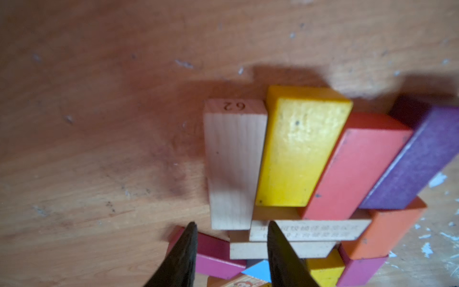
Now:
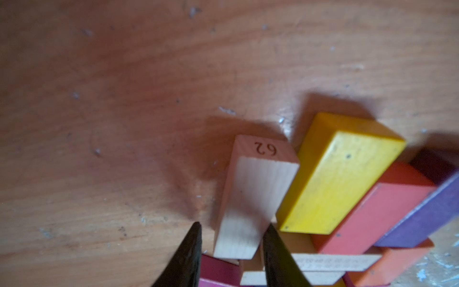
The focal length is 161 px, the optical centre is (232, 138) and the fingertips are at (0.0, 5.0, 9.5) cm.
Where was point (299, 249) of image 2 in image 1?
[282, 216]
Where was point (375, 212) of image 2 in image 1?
[351, 166]
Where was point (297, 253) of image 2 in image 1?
[280, 220]
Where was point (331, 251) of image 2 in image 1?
[315, 217]
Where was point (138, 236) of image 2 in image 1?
[125, 211]
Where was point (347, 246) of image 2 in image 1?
[330, 210]
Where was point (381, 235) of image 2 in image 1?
[364, 195]
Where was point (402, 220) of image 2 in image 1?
[384, 175]
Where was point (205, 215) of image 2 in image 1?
[186, 186]
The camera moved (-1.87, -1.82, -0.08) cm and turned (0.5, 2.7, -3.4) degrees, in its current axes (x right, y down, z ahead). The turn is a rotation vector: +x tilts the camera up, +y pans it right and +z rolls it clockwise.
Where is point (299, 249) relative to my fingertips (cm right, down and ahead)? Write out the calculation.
Match in image 1: (282, 216)
Lens distortion: small
Corrected for the turn = (282, 216) rotated by (-0.5, -2.7, 3.4) degrees = (269, 219)
Shift in x = 269 - 299 = -30 px
Pixels from centre = 269 - 232 = 37 px
Depth = (focal length * move right - pixels from centre * move ahead) / shift = (161 * (-1.87) - 37 * (-0.08)) / (-30) = (-301.07 - (-2.96)) / (-30) = -298.11 / (-30) = 9.9 cm
Right of the camera ≈ 4.2 cm
Down from the camera ≈ 6.4 cm
Offset = (right, down, depth) - fingertips = (4.2, 6.4, 9.9) - (0.0, 5.0, 9.5) = (4.2, 1.4, 0.4) cm
Between the fingers? maybe
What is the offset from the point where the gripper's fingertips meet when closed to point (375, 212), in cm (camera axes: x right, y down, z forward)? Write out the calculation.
Match in image 1: (351, 166)
Lens distortion: small
Corrected for the turn = (351, 166) rotated by (-0.5, -2.7, 3.4) degrees = (338, 173)
Shift in y = 173 - 212 = -39 px
Pixels from centre = 173 - 138 = 35 px
Depth = (focal length * move down - pixels from centre * move ahead) / shift = (161 * (-1.82) - 35 * (-0.08)) / (-39) = (-293.02 - (-2.8)) / (-39) = -290.22 / (-39) = 7.4 cm
Right of the camera ≈ 6.6 cm
Down from the camera ≈ 3.2 cm
Offset = (right, down, depth) - fingertips = (6.6, 3.2, 7.4) - (0.0, 5.0, 9.5) = (6.6, -1.8, -2.1) cm
Between the fingers? no
